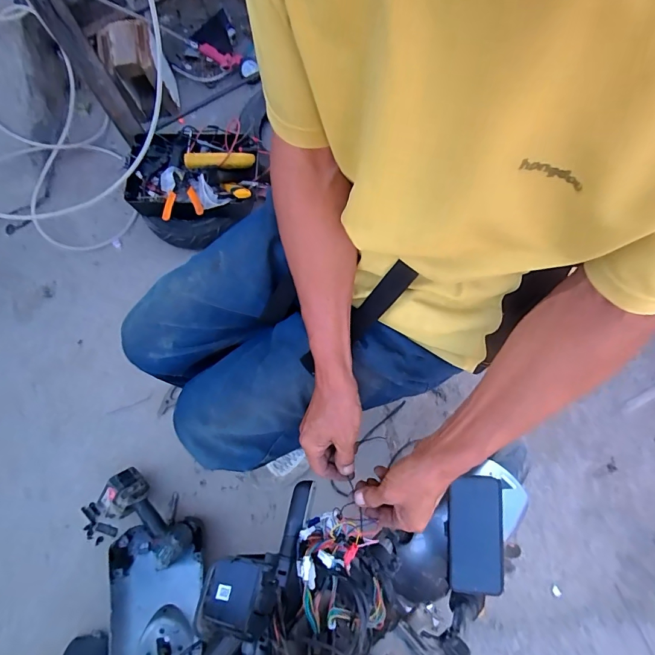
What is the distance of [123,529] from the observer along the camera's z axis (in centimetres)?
95.0

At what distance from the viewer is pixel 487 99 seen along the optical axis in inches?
8.60

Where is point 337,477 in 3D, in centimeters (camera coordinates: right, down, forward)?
(1.3, 19.1, 50.5)

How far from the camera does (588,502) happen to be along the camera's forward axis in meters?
0.950

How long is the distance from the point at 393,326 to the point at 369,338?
0.038 m

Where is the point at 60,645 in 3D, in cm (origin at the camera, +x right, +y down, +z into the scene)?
(-59.3, 70.5, 88.3)

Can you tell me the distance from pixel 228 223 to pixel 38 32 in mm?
864

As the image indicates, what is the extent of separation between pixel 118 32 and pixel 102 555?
1.347 metres

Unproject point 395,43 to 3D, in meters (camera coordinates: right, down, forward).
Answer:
(0.037, -0.153, 0.215)

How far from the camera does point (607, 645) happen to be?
88.9 centimetres

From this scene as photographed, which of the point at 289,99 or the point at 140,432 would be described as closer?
the point at 289,99

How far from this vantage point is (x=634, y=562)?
930 mm

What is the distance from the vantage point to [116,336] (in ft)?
3.596

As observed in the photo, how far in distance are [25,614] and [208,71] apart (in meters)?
1.517

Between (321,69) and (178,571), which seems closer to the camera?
(321,69)

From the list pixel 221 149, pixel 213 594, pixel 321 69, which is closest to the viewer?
pixel 321 69

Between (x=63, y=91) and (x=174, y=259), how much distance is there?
67.0cm

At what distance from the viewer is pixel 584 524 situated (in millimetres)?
931

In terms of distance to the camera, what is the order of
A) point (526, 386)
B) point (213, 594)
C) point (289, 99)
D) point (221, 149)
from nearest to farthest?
1. point (289, 99)
2. point (526, 386)
3. point (213, 594)
4. point (221, 149)

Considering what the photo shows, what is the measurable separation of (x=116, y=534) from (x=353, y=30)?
1106 mm

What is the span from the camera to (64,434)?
1.015 meters

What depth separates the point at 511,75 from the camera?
0.205 metres

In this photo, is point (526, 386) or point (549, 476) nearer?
point (526, 386)
